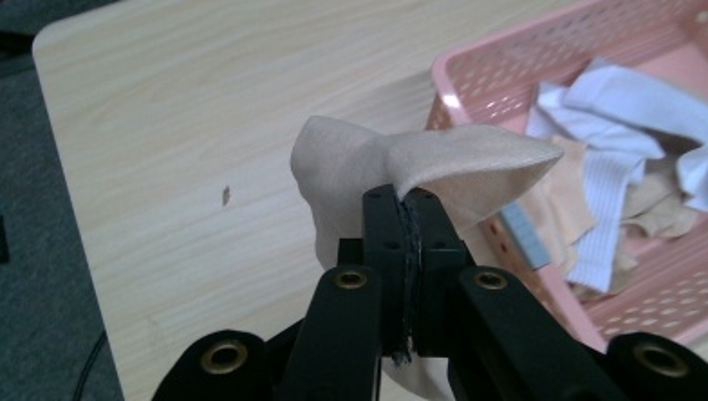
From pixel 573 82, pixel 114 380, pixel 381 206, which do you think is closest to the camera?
pixel 381 206

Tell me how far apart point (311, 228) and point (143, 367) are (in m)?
0.15

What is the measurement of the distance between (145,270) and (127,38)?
0.692 ft

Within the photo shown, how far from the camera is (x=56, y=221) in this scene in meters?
0.96

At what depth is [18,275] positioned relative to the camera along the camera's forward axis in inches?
36.55

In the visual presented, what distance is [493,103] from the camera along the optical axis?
1.078 feet

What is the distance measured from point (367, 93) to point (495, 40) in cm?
11.6

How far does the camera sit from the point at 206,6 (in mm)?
361

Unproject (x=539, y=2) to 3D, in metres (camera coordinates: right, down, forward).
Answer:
(0.178, -0.190, 0.368)

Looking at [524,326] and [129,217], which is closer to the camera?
[524,326]

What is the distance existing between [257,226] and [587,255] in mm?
242

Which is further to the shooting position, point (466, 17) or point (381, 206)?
point (466, 17)

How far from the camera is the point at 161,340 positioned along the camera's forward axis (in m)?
0.28

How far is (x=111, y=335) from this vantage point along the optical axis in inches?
10.98

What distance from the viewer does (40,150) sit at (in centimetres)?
101.6

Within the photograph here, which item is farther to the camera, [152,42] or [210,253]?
[152,42]

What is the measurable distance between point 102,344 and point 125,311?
0.76 meters

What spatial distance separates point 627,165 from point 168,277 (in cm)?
33.9

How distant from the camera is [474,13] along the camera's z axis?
1.191 ft

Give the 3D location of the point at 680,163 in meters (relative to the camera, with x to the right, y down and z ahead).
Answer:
(0.232, -0.026, 0.271)

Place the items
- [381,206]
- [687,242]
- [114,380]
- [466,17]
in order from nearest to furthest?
[381,206] < [687,242] < [466,17] < [114,380]

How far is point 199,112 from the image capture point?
0.33 m

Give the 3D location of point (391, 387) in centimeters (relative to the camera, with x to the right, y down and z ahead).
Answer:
(2.6, 12.9, 26.9)
